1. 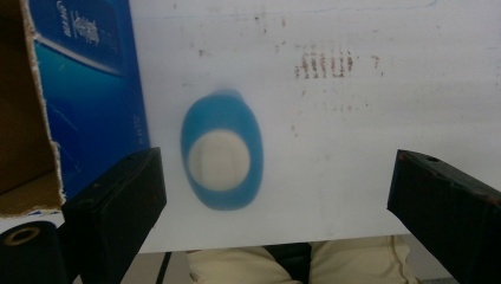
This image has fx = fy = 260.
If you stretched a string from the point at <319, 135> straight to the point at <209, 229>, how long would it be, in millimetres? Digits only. 188
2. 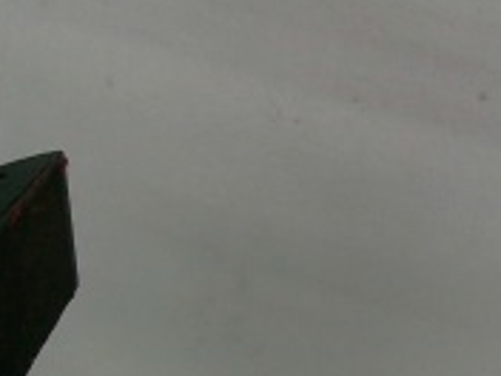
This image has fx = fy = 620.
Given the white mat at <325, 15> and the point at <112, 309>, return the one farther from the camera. point at <112, 309>
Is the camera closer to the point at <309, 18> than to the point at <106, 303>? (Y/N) Y
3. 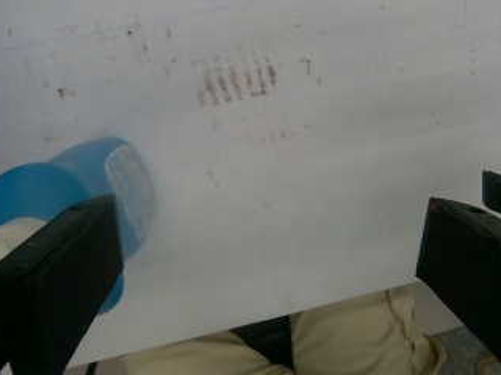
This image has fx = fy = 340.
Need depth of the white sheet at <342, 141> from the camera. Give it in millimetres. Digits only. 329
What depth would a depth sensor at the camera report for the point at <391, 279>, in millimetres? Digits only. 369
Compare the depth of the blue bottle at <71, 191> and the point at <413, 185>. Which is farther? point at <413, 185>
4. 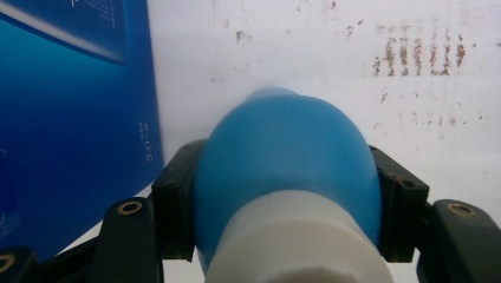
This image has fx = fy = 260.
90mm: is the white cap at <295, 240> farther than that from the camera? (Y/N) N
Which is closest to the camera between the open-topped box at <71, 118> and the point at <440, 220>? point at <440, 220>
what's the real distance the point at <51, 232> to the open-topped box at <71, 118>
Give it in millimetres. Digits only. 52
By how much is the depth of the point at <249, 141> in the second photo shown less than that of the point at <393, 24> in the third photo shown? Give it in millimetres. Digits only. 83
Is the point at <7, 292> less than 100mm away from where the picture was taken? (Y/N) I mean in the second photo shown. Y
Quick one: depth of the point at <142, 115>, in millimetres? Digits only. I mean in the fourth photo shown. 191
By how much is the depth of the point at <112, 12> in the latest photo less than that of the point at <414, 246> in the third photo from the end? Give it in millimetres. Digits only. 74
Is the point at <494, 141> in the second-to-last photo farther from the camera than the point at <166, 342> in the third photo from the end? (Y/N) Y
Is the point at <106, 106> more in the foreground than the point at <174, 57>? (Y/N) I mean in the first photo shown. Y
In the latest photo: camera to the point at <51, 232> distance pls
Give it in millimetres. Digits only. 110
